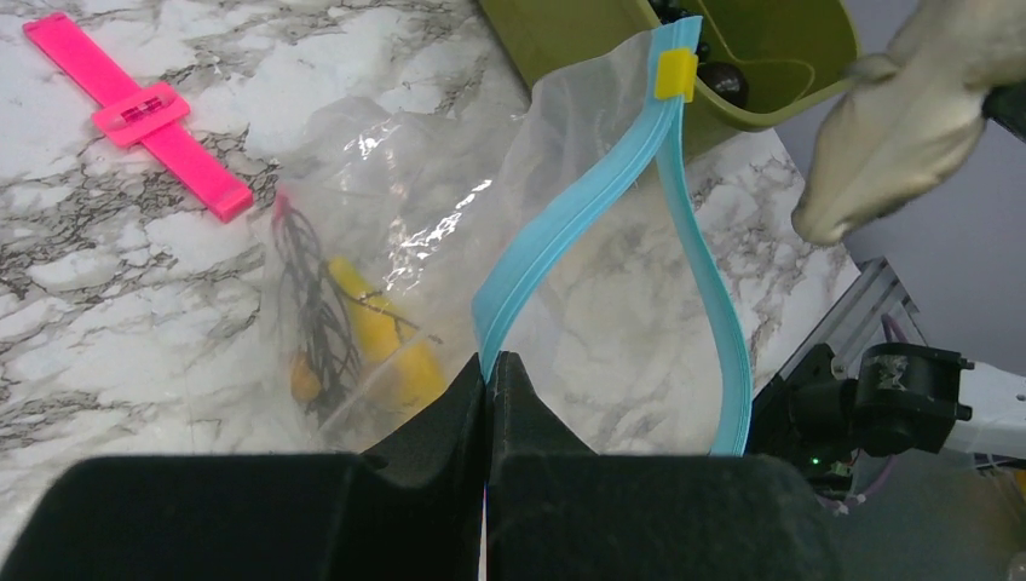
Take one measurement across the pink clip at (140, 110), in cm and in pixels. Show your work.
Physical size ≈ 4.9 cm
Edge pixels: (116, 144), (161, 82)
Size in the image = √((161 − 116)² + (144 − 82)²) = 77 px
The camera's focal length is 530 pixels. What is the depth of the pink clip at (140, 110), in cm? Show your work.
Depth = focal length × physical size ÷ size in the image = 530 × 4.9 ÷ 77 = 33.7 cm
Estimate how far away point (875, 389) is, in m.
0.441
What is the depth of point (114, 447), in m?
0.284
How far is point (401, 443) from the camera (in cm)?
8.2
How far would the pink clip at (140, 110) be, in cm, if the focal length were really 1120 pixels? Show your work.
Depth = focal length × physical size ÷ size in the image = 1120 × 4.9 ÷ 77 = 71.3 cm
